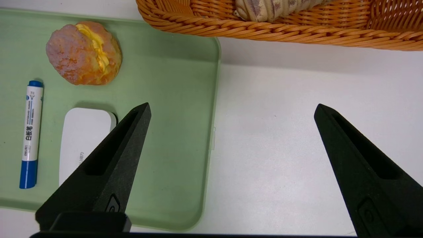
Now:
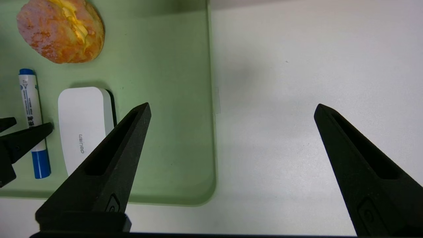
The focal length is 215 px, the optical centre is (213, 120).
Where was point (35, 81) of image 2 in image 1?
[42, 93]
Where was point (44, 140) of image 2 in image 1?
[37, 150]
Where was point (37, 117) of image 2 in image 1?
[36, 128]
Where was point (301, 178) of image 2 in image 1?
[275, 215]
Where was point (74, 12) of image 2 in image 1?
[101, 44]
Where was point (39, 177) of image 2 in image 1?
[24, 187]
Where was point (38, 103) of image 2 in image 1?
[39, 114]
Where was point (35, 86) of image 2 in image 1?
[41, 98]
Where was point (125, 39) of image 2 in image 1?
[139, 72]
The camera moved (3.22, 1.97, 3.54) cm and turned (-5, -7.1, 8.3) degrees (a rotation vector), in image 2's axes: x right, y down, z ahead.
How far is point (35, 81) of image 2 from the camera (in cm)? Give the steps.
In image 1: (42, 93)
Lens distortion: small
Corrected for the turn = (42, 93) rotated by (5, 7.1, -8.3) degrees = (77, 98)
Shift in x = 77 - 35 = 42 px
Pixels from centre = 77 - 213 = -136 px
Depth = (focal length · move right - pixels from centre · move ahead) / shift = (215 · 3.22 - (-136) · 3.54) / 42 = (692.3 - (-481.44)) / 42 = 1173.74 / 42 = 27.9 cm
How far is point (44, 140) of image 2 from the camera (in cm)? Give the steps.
In image 1: (37, 150)
Lens distortion: small
Corrected for the turn = (37, 150) rotated by (5, 7.1, -8.3) degrees = (83, 150)
Shift in x = 83 - 44 = 39 px
Pixels from centre = 83 - 213 = -130 px
Depth = (focal length · move right - pixels from centre · move ahead) / shift = (215 · 3.22 - (-130) · 3.54) / 39 = (692.3 - (-460.2)) / 39 = 1152.5 / 39 = 29.6 cm
